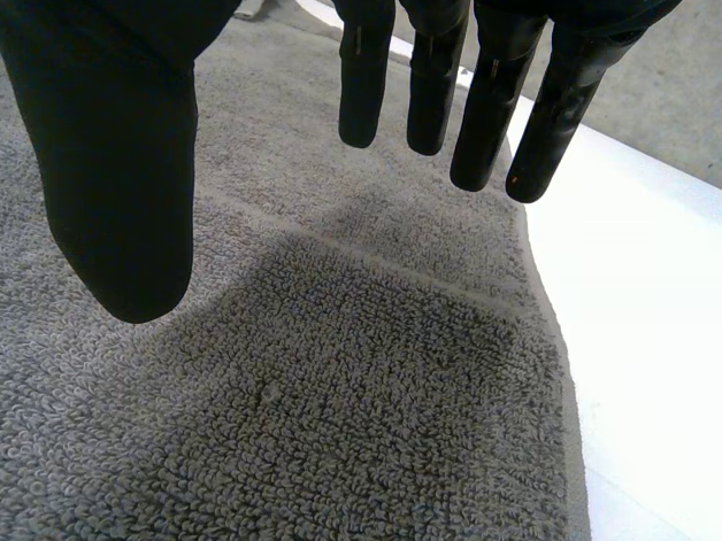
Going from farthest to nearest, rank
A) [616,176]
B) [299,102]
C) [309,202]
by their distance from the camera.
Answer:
[616,176] > [299,102] > [309,202]

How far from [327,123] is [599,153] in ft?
1.170

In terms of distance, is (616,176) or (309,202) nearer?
(309,202)

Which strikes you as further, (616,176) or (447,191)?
(616,176)

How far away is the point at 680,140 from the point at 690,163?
3.1cm

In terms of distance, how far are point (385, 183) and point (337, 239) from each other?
0.220 ft

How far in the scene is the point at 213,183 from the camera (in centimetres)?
19.7

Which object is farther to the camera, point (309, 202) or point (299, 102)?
point (299, 102)

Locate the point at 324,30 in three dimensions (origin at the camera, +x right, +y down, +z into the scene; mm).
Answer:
(-37, -248, 462)

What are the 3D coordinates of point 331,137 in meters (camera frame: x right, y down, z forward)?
(-0.018, -0.080, 0.271)

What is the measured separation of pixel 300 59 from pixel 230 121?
16.0 centimetres

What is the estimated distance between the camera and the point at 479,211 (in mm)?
246

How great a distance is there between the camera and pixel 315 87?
33.1cm

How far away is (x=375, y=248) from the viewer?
191 millimetres

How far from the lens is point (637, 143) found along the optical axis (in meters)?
0.569

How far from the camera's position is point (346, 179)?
23.4 centimetres

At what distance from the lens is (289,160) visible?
0.767 ft

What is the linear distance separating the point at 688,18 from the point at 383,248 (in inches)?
21.18

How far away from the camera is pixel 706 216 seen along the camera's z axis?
427 millimetres

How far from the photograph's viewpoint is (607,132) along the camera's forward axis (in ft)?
1.901

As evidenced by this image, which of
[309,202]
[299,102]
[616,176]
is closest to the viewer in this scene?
[309,202]

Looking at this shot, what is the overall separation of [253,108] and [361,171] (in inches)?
3.29

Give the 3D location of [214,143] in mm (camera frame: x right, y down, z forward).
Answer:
(-74, -64, 226)
